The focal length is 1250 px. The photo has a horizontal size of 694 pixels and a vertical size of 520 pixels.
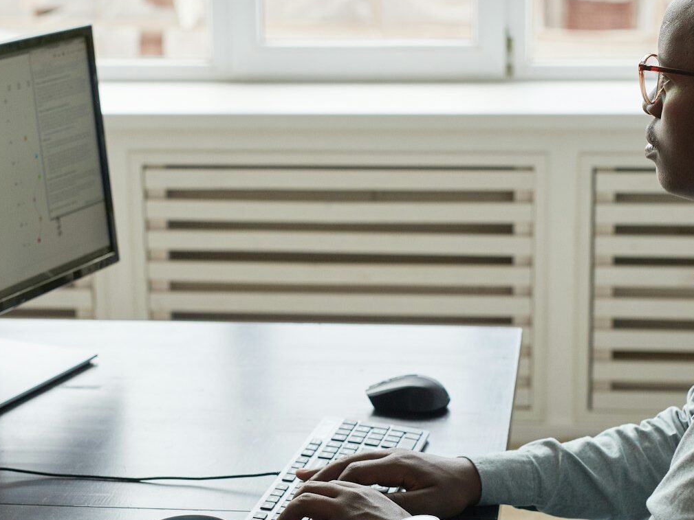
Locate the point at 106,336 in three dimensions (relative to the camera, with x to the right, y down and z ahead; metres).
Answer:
(-0.38, 0.12, 1.97)

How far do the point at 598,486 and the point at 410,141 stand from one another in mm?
1603

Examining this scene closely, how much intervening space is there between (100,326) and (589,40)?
1.70 meters

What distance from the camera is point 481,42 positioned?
10.5 feet

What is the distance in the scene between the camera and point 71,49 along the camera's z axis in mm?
1758

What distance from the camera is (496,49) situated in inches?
126

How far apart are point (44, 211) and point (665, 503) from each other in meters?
1.03

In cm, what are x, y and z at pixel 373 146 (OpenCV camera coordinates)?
(6, -26, 291)

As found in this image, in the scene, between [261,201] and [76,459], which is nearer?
[76,459]

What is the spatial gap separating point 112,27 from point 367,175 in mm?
873

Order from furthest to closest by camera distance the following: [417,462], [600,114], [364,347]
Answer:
[600,114] → [364,347] → [417,462]

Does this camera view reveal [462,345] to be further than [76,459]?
Yes

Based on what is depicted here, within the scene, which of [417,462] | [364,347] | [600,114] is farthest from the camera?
[600,114]

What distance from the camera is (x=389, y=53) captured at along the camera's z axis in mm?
3221

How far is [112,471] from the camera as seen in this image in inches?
57.5

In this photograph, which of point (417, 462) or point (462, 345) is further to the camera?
point (462, 345)

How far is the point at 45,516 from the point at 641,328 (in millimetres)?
1946

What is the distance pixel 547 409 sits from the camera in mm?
3029

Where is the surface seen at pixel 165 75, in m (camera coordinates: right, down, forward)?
(-0.48, -0.49, 3.29)

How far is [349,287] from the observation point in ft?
10.1

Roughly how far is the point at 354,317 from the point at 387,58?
2.24 feet

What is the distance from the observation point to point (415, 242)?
298 centimetres

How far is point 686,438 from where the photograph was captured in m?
1.05
